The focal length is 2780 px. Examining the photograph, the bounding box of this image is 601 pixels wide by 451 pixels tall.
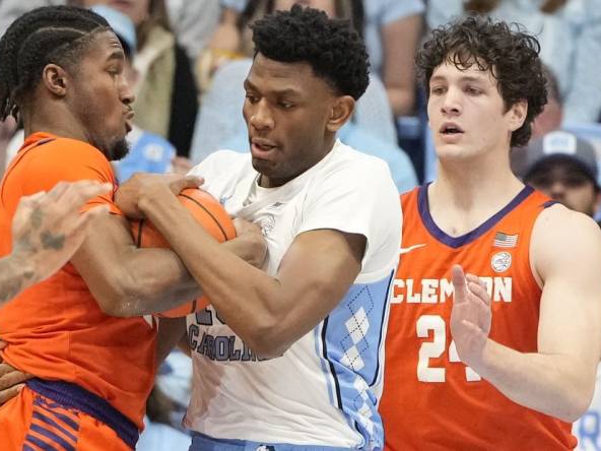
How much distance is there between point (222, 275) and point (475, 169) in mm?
2547

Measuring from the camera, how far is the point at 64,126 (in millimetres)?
7844

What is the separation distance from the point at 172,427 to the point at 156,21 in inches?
134

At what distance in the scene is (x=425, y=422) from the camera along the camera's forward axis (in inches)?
364

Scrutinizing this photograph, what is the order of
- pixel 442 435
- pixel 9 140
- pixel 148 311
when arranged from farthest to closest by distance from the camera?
pixel 9 140, pixel 442 435, pixel 148 311

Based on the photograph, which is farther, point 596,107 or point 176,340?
point 596,107

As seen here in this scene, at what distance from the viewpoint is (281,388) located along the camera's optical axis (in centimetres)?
780

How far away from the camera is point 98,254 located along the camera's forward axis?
7.26m

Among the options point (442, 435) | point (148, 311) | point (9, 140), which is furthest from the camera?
point (9, 140)

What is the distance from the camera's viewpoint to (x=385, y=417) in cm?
936

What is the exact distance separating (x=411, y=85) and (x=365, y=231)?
8.33 m

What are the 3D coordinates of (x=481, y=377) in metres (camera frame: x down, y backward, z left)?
(0.49, -9.04, -0.59)

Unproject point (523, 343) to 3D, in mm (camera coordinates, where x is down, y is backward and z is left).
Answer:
(393, -9234, -740)

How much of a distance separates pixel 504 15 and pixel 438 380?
7234 millimetres

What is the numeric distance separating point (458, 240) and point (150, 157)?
4686mm

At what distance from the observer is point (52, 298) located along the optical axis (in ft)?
24.8

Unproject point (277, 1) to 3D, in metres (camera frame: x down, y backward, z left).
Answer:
(-1.23, -15.29, 0.13)

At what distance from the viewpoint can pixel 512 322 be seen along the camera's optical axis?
30.3ft

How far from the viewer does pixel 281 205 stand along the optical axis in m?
8.07

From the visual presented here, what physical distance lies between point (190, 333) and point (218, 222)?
61cm

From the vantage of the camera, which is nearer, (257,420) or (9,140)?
(257,420)

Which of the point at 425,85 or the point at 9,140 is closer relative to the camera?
the point at 425,85

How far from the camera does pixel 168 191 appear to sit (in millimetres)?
7592
